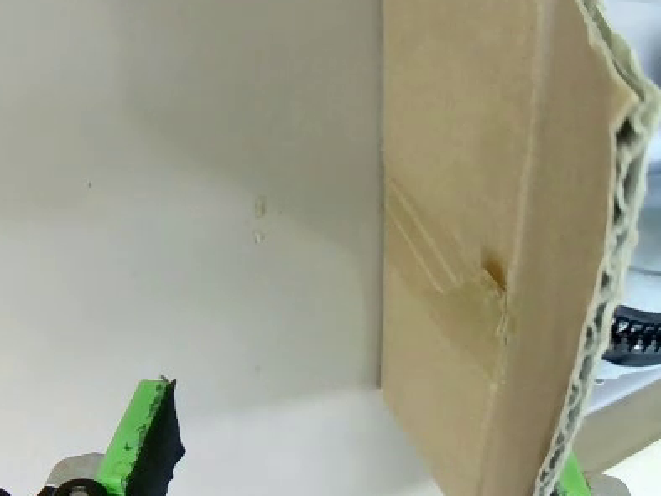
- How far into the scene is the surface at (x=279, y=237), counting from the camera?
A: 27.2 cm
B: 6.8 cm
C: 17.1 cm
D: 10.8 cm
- A
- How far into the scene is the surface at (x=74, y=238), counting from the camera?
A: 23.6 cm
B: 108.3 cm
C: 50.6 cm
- A
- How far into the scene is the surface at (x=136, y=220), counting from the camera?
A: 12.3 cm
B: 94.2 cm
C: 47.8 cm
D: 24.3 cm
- D
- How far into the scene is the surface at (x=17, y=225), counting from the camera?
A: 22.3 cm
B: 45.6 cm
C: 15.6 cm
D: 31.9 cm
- A
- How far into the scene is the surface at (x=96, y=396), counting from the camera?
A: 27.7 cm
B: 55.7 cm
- A
